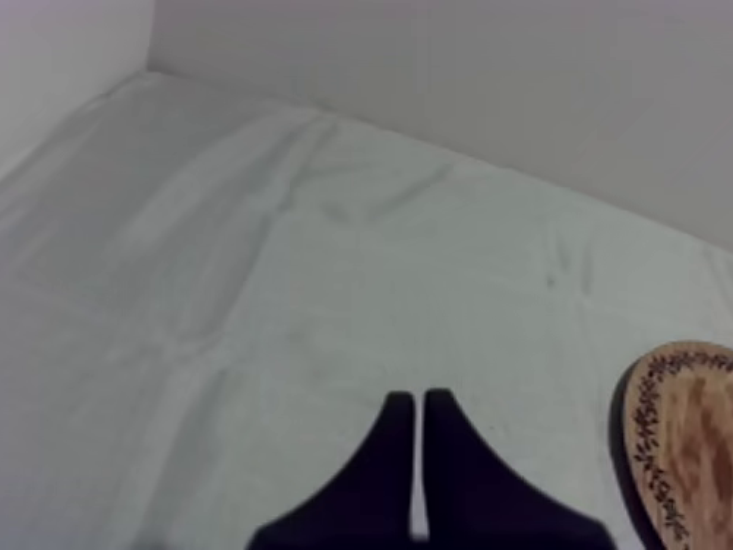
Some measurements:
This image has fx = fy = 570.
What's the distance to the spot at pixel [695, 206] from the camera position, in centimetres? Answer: I'd estimate 63.1 cm.
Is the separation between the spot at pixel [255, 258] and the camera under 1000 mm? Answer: Yes
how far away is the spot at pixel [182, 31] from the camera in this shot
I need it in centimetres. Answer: Somewhere near 64.4 cm.
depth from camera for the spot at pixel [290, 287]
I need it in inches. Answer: Roughly 16.5 in from the viewpoint.
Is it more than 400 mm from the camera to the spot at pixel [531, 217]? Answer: Yes
